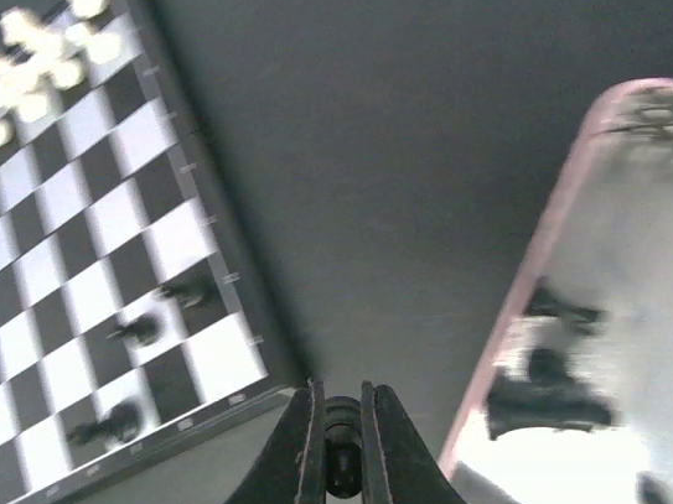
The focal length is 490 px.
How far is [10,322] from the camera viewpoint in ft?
0.918

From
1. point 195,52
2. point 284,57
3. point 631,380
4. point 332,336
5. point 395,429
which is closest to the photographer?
point 395,429

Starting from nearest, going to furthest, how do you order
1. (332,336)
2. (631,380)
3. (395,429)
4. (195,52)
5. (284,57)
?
(395,429) → (631,380) → (332,336) → (284,57) → (195,52)

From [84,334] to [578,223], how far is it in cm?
24.5

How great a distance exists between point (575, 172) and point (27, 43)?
30.4cm

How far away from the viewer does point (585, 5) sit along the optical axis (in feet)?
0.646

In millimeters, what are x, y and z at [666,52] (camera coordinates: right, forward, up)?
(126, 185, 77)

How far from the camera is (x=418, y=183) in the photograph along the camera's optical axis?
0.215 metres

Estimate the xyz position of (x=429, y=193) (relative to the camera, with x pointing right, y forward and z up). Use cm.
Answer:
(4.1, 21.3, 2.6)

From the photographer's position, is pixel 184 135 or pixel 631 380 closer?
pixel 631 380

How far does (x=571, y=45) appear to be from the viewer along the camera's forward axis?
7.77 inches

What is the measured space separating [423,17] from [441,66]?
0.027m

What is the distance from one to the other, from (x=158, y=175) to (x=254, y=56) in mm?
81

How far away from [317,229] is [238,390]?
0.082 meters

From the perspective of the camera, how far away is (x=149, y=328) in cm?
23.9

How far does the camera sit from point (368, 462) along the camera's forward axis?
6.5 centimetres

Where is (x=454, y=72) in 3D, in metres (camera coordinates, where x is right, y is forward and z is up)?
(0.052, 0.214, 0.080)

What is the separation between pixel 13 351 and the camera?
0.276 metres

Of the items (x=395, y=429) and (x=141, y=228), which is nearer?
(x=395, y=429)

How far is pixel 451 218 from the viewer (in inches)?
8.20

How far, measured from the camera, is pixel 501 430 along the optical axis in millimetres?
184

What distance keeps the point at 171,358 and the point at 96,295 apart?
6.1 centimetres

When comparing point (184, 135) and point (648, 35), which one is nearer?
point (648, 35)
